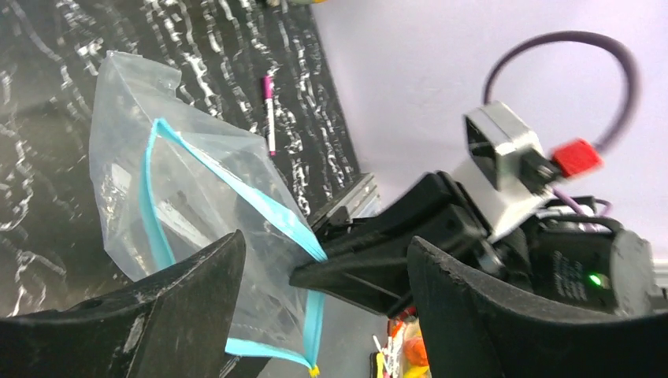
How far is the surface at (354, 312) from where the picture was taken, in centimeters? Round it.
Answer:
The depth is 78cm.
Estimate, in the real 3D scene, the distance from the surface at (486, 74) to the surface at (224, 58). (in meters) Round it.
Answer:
My estimate is 0.53m.
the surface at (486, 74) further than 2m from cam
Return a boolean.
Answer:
False
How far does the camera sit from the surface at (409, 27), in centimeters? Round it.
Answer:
I'd estimate 74cm.
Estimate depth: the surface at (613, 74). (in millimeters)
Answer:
That's 622mm.
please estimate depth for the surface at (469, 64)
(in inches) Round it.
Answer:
It's 28in away.
